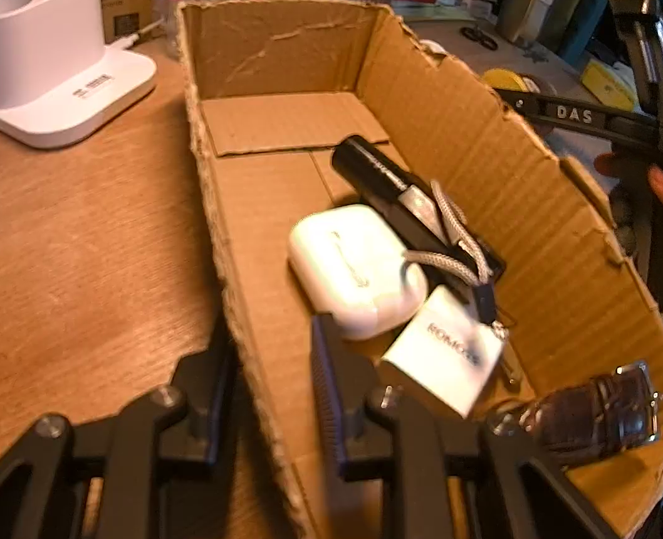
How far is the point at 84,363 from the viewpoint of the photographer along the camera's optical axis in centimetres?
10.9

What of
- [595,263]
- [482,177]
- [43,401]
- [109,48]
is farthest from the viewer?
[109,48]

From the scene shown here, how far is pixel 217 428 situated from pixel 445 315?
0.087m

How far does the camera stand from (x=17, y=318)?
107 millimetres

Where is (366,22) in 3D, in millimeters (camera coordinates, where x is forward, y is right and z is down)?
(199, 26, -148)

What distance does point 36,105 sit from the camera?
152mm

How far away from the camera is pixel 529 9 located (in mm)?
418

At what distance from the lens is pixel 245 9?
167mm

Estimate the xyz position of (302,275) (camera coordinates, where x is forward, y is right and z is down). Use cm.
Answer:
(13.9, -1.0, 0.2)

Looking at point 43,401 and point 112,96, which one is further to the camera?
point 112,96

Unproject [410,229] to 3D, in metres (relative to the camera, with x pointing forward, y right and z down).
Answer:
(0.146, 0.031, -0.015)

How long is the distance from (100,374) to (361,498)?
3.77 inches

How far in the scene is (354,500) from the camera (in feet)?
0.360

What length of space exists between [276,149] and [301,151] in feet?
0.046

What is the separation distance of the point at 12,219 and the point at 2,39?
0.099 metres

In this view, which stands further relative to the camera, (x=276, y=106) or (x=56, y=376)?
(x=276, y=106)

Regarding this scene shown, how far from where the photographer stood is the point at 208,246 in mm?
150

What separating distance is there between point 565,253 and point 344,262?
0.088 metres

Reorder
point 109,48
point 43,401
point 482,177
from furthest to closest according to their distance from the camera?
point 109,48 > point 482,177 > point 43,401

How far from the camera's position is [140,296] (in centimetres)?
12.9

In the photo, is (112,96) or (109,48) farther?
(109,48)

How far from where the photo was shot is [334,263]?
0.132 metres

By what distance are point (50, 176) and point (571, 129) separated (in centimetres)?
28.0
